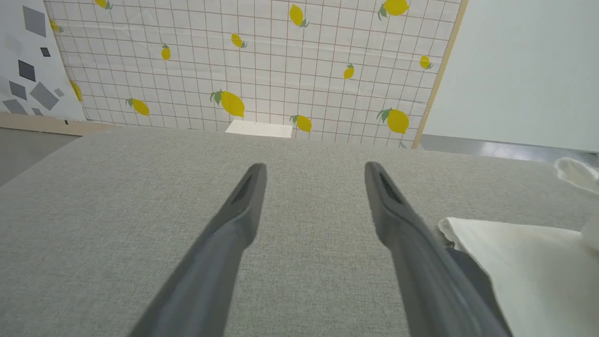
From where this photo was taken, how far away is pixel (329, 214)? A rough figure will do. -> about 11 inches
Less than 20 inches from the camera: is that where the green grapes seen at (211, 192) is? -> I don't see the green grapes anywhere in the frame.
Let me know the depth of pixel (486, 253). A rough figure will do. -> about 9 inches
Measure the straight-line distance from the gridded wall panel seen at (265, 54) to pixel (291, 131). A rough figure will do. -> about 11 inches
